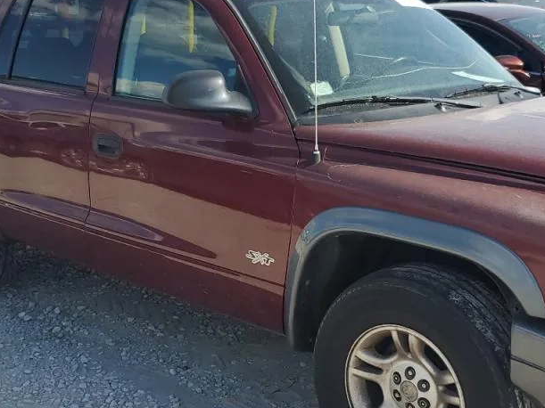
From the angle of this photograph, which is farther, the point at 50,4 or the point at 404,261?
the point at 50,4

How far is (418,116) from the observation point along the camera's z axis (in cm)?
360

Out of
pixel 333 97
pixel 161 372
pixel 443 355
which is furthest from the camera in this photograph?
pixel 161 372

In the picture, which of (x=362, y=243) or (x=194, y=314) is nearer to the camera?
(x=362, y=243)

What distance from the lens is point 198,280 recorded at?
3.88 meters

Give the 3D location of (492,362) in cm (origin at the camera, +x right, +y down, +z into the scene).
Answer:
(70, 50, 285)

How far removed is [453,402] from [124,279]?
184 cm

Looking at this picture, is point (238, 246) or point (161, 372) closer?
point (238, 246)

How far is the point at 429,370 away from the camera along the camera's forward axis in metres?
3.06

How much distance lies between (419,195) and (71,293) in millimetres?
2948

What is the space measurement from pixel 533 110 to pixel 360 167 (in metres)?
0.99

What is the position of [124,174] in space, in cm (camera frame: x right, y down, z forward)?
(-66, -13, 409)

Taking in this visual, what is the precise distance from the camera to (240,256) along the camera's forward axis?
3658 mm

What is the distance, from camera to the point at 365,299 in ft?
10.3

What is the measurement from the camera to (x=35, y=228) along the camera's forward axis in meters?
4.67

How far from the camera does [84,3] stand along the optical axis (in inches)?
174

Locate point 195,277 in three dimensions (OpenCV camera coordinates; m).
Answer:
(-0.33, 0.31, 3.89)

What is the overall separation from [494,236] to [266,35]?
4.57 ft

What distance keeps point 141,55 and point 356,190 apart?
4.57 ft

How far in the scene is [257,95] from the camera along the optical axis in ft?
11.8

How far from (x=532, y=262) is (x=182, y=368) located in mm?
2131

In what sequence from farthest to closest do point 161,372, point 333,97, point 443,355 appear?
point 161,372 → point 333,97 → point 443,355

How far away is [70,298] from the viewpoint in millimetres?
5354
